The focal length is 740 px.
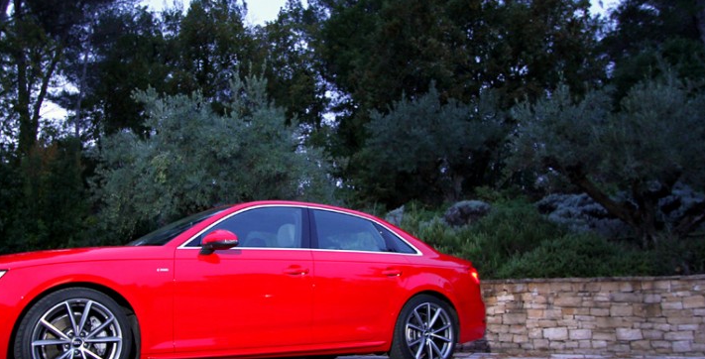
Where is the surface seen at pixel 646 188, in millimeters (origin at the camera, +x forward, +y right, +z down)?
(13015, 5044, 168)

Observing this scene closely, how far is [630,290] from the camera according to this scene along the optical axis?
1087cm

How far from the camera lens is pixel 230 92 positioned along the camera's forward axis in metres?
33.1

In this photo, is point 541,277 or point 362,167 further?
point 362,167

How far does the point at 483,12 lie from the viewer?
27939mm

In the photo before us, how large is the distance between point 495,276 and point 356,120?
694 inches

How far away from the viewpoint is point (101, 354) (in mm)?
5128

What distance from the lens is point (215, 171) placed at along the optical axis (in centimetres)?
1266

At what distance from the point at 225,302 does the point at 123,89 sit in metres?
29.4

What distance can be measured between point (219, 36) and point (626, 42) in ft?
58.6

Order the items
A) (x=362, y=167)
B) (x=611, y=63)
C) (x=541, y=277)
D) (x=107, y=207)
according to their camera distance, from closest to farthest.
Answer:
(x=541, y=277)
(x=107, y=207)
(x=362, y=167)
(x=611, y=63)

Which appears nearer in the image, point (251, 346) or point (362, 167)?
point (251, 346)

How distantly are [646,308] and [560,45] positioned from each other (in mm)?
17665

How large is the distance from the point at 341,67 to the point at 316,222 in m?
29.9

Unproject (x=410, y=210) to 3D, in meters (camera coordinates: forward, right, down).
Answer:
(20.59, 1.58, 0.87)

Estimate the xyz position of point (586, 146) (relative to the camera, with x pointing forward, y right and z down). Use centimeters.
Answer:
(1275, 394, -56)

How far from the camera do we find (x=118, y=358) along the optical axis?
16.8ft

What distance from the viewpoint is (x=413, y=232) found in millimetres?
14080

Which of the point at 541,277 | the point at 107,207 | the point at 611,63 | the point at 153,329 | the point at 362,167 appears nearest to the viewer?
the point at 153,329

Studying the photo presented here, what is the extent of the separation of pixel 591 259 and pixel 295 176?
5.00 meters

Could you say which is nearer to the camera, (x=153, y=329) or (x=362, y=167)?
(x=153, y=329)

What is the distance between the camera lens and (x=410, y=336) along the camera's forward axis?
21.7 feet

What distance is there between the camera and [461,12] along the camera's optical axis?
28112 mm
